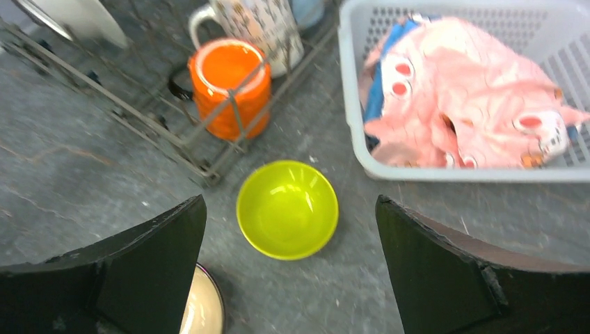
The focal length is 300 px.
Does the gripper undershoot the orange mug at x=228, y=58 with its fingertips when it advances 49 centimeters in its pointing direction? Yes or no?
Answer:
No
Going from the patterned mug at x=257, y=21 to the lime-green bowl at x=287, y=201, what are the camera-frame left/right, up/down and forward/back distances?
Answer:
3.4 centimeters right, 20.8 centimeters down, 4.3 centimeters forward
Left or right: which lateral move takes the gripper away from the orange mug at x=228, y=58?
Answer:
Right
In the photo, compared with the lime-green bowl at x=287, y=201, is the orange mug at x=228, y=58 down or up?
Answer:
Up
